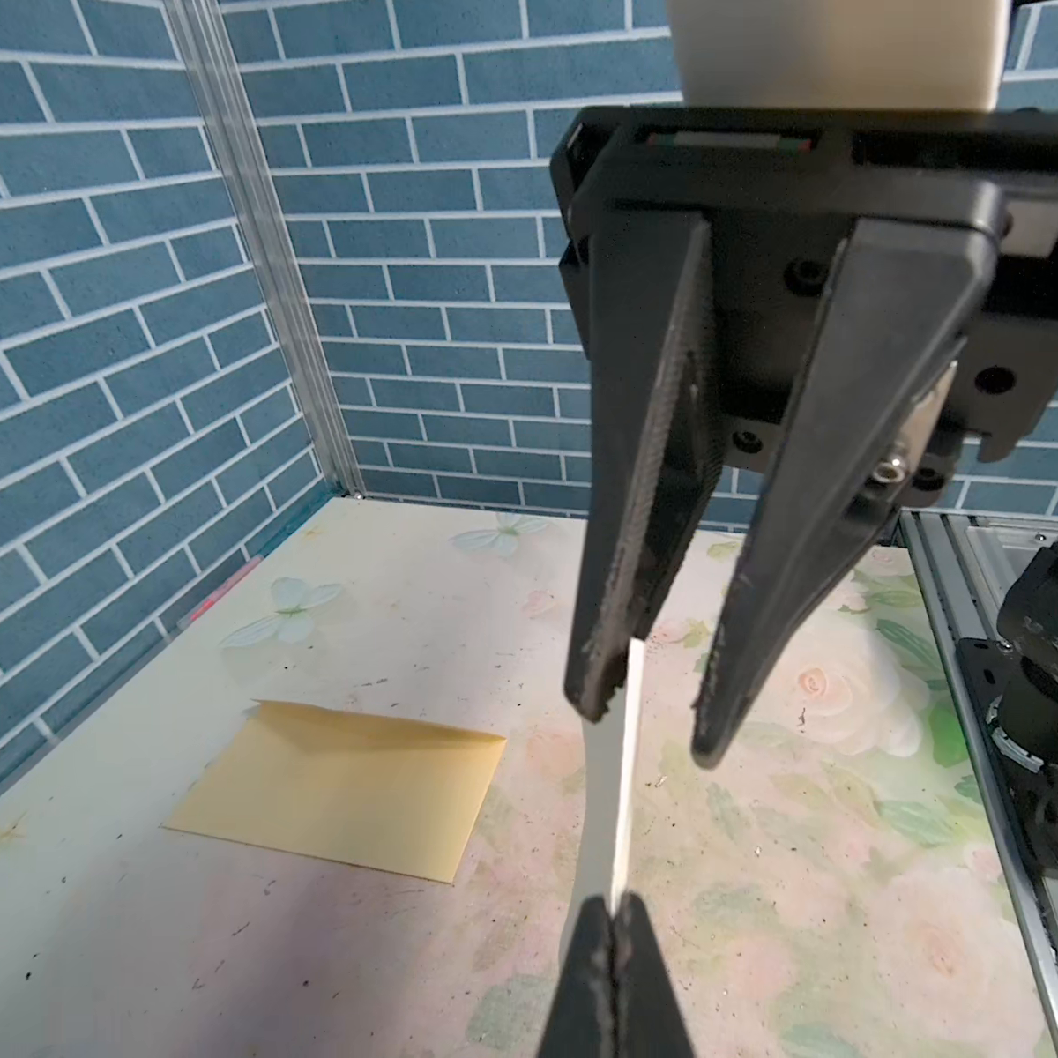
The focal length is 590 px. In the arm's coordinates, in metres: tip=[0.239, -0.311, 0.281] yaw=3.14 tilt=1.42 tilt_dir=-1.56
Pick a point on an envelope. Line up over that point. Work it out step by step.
Envelope: at (341, 795)
Spot straight below the gripper: (602, 922)
Offset right in the image ≈ -0.204 m
Offset up in the image ≈ 0.227 m
Image right, in the arm's axes = (cos(yaw), sin(yaw)) = (cos(3.14), sin(3.14)) = (-1.000, 0.002)
Image up, in the arm's axes = (-sin(yaw), cos(yaw)) = (-0.002, -1.000)
Move = offset right × image right + offset up × image up = -0.204 × (-1.000, 0.002) + 0.227 × (-0.002, -1.000) = (0.204, -0.227) m
Target = tip + move = (0.239, -0.311) + (0.204, -0.227) = (0.443, -0.538) m
Length of the move = √(0.204² + (-0.227)²) = 0.305 m
Lined up already (within 0.02 m)? 0.305 ≥ 0.02, so no
